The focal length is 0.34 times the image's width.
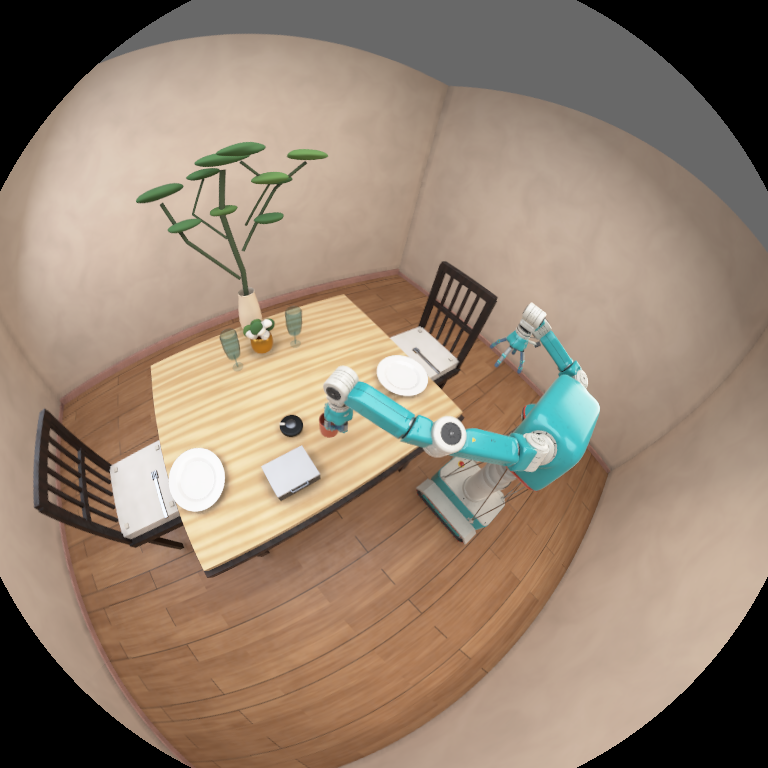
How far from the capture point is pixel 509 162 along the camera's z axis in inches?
62.03

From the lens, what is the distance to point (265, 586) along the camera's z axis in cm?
103.8

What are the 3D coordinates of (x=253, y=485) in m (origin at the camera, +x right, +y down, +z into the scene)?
(-0.443, 0.345, 0.756)

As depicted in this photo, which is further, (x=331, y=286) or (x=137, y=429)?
(x=331, y=286)

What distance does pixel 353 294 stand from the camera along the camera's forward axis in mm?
2873

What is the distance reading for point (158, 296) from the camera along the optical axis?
5.133 feet

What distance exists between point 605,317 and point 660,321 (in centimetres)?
53.4

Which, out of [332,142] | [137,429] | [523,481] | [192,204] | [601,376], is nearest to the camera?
[523,481]

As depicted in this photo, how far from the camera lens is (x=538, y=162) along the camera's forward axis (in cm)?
137.9

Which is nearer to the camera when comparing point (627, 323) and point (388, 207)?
point (627, 323)

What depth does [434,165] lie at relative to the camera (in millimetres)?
2165

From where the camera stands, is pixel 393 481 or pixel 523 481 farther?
pixel 393 481

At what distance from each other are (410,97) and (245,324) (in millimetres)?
2726

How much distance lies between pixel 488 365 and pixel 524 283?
0.93 metres

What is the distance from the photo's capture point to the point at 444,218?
246.3 centimetres

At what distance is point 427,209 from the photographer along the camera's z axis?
8.420 feet

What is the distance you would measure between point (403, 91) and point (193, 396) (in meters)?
3.07

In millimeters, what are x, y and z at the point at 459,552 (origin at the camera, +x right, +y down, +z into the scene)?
(484, 1080, 1368)

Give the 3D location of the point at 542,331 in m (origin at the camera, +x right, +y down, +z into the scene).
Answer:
(0.678, -0.225, 0.949)

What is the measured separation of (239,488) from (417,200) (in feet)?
10.90

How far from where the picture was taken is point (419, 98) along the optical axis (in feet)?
4.75

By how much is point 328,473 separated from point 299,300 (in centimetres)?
228.7

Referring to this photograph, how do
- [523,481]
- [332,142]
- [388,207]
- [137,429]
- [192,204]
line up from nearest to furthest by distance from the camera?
[523,481]
[192,204]
[137,429]
[332,142]
[388,207]
